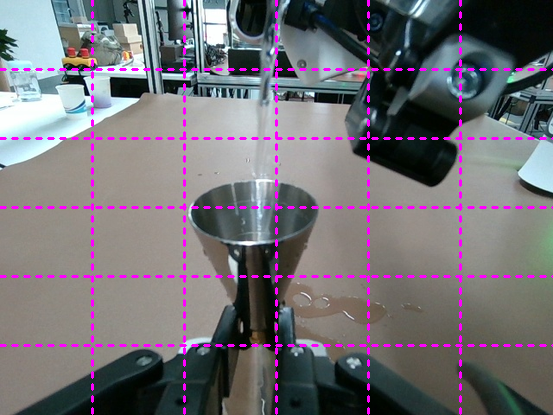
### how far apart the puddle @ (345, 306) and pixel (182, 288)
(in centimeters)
17.0

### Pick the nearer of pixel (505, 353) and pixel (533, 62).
pixel (533, 62)

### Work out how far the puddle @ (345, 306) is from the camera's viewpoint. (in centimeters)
33.9

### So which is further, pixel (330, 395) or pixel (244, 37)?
pixel (244, 37)

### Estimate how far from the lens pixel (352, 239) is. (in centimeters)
44.6

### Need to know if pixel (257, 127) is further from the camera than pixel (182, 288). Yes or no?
Yes.

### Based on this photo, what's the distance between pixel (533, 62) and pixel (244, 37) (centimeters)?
17.2

